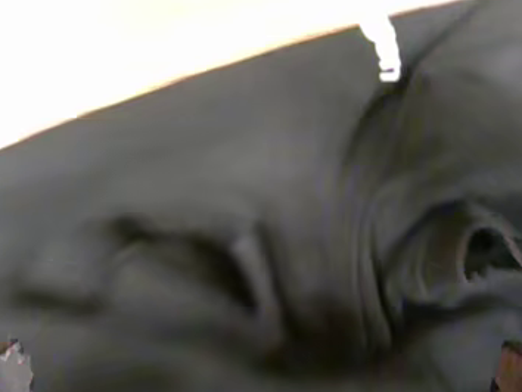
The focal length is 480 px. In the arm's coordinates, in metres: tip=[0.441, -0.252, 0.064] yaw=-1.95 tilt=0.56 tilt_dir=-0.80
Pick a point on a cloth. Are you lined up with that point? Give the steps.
Cloth: at (263, 252)
Going straight down, the gripper lands at: (213, 304)
Error right in the image ≈ 0.017 m
Error up in the image ≈ 0.017 m
Image right, in the arm's axes = (cos(yaw), sin(yaw)) = (cos(-1.95), sin(-1.95)) = (-0.370, -0.929)
Image up, in the arm's axes = (-sin(yaw), cos(yaw)) = (0.929, -0.370)
Move = error right × image right + error up × image up = 0.017 × (-0.370, -0.929) + 0.017 × (0.929, -0.370) = (0.010, -0.022) m
Goal = tip + move = (0.441, -0.252) + (0.010, -0.022) = (0.451, -0.274) m
Distance to move = √(0.010² + (-0.022)²) = 0.024 m
Lined up (within 0.02 m)? 0.024 ≥ 0.02, so no
